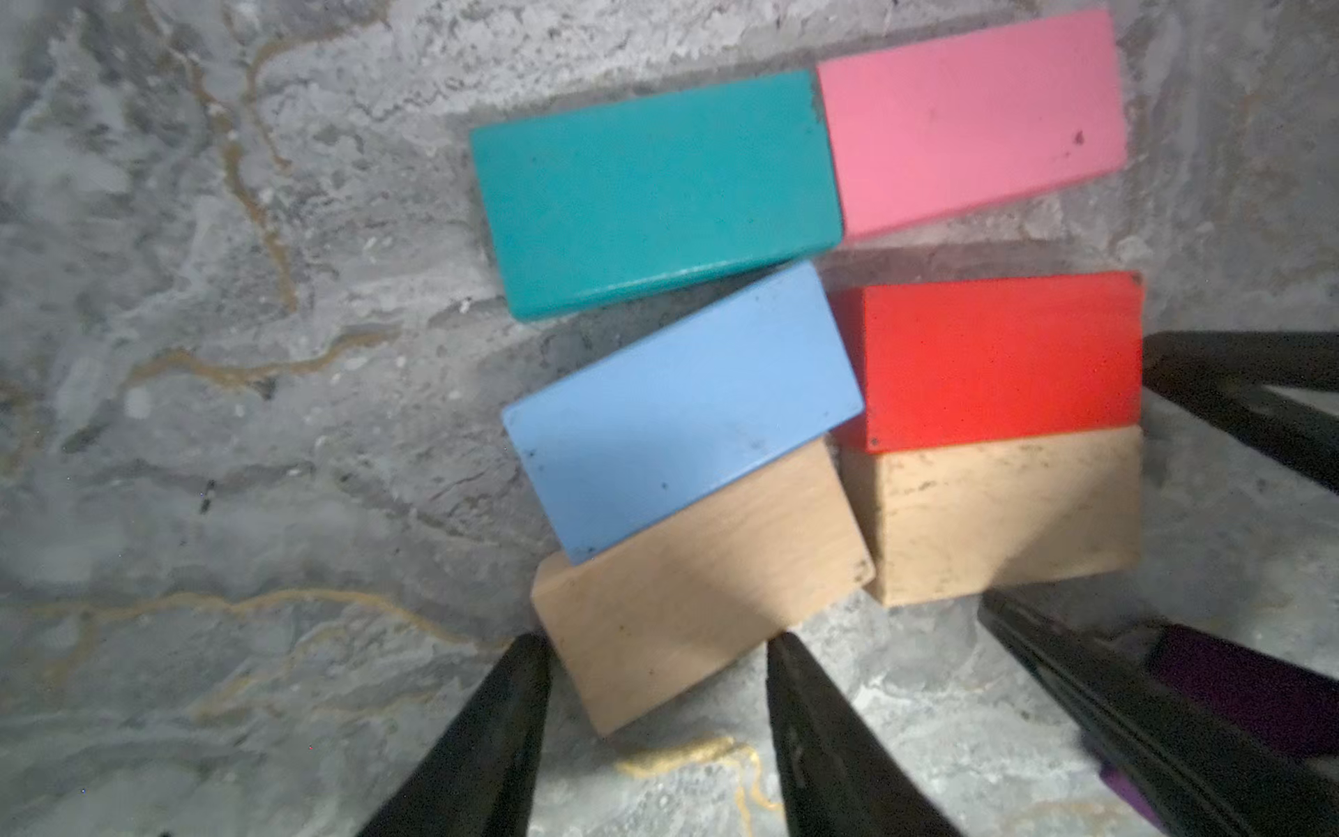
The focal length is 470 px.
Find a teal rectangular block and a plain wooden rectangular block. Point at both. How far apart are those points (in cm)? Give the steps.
Teal rectangular block: pixel (655, 191), depth ≈ 7.8 cm
Plain wooden rectangular block: pixel (699, 587), depth ≈ 8.6 cm
Offset in the image plane ≈ 6.5 cm
Depth offset = 8.6 - 7.8 = 0.8 cm
Total distance = sqrt(offset in the image plane^2 + depth offset^2) = sqrt(6.5^2 + 0.8^2) = 6.5 cm
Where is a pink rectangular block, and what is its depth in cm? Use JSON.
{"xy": [970, 123], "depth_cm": 8.5}
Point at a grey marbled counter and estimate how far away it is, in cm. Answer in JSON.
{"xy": [217, 362], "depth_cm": 8.4}
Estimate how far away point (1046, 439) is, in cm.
9.3
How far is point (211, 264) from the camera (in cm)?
8.3
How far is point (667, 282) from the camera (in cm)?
8.0
